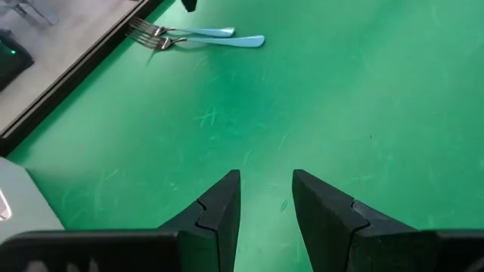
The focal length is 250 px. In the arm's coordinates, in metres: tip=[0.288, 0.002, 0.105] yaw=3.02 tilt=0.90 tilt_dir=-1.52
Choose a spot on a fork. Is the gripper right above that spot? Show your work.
Fork: pixel (152, 29)
Going straight down, the gripper lands at: (285, 228)
Offset right in the image ≈ -0.186 m
Offset up in the image ≈ 0.310 m
Image right, in the arm's axes = (cos(yaw), sin(yaw)) = (cos(3.02), sin(3.02)) = (-0.993, 0.121)
Image up, in the arm's axes = (-sin(yaw), cos(yaw)) = (-0.121, -0.993)
Move = offset right × image right + offset up × image up = -0.186 × (-0.993, 0.121) + 0.310 × (-0.121, -0.993) = (0.147, -0.330) m
New position = tip + move = (0.288, 0.002) + (0.147, -0.330) = (0.435, -0.328) m
Distance to move = √(0.147² + (-0.330)²) = 0.361 m
Lined up (within 0.02 m)? 0.361 ≥ 0.02, so no
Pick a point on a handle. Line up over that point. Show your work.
Handle: pixel (247, 41)
Going straight down, the gripper lands at: (285, 228)
Offset right in the image ≈ -0.030 m
Offset up in the image ≈ 0.237 m
Image right, in the arm's axes = (cos(yaw), sin(yaw)) = (cos(3.02), sin(3.02)) = (-0.993, 0.121)
Image up, in the arm's axes = (-sin(yaw), cos(yaw)) = (-0.121, -0.993)
Move = offset right × image right + offset up × image up = -0.030 × (-0.993, 0.121) + 0.237 × (-0.121, -0.993) = (0.001, -0.239) m
New position = tip + move = (0.288, 0.002) + (0.001, -0.239) = (0.289, -0.237) m
Distance to move = √(0.001² + (-0.239)²) = 0.239 m
Already lined up (within 0.02 m)? 0.239 ≥ 0.02, so no
